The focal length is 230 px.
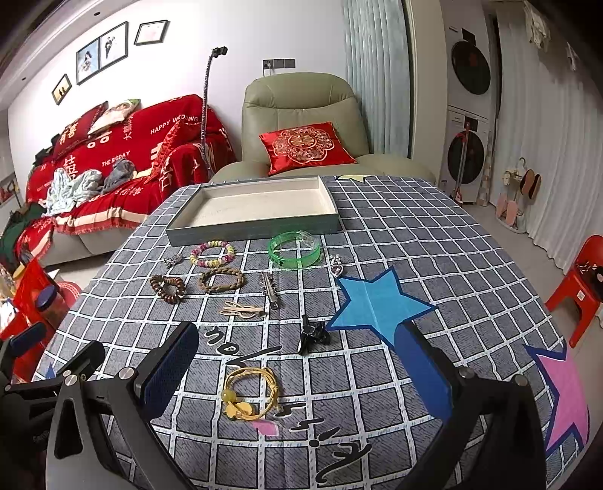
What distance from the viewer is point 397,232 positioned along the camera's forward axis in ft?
1.19

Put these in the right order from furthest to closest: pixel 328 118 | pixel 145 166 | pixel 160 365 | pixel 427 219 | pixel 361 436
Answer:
1. pixel 145 166
2. pixel 328 118
3. pixel 427 219
4. pixel 361 436
5. pixel 160 365

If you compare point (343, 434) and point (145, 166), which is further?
point (145, 166)

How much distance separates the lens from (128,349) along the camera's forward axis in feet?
0.66

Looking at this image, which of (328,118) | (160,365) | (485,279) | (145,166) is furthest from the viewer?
(145,166)

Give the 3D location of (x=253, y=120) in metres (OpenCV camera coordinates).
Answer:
(-0.255, -0.831, 1.215)

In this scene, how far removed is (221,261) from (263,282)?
2.98 inches

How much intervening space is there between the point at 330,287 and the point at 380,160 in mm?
968

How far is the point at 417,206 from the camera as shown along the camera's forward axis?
0.45 meters

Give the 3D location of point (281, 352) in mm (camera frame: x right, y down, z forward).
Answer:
(-13, 90, 208)

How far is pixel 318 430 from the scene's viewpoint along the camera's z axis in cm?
14.3

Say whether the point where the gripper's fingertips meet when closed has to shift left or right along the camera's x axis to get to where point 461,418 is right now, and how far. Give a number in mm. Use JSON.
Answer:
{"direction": "right", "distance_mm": 46}

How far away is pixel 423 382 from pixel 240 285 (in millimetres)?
246

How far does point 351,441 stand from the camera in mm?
131

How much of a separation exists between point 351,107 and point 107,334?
1.58m

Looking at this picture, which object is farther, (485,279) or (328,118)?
(328,118)

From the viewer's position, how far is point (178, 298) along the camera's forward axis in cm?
26.4

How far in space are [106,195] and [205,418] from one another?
1487 millimetres

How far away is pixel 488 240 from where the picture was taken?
33.1 centimetres

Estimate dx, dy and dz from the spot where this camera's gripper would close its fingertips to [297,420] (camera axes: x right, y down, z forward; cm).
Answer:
(0.0, 9.4, 2.4)

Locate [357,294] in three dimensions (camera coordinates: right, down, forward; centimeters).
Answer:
(7.3, 4.3, 26.3)

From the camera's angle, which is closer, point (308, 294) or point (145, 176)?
point (308, 294)

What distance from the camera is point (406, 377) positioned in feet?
0.56

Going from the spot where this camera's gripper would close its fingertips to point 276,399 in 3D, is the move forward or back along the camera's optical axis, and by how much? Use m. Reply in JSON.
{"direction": "forward", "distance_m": 0.033}

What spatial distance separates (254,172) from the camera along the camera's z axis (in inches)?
37.26

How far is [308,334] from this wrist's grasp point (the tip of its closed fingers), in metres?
0.10

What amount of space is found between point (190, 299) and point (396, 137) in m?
1.33
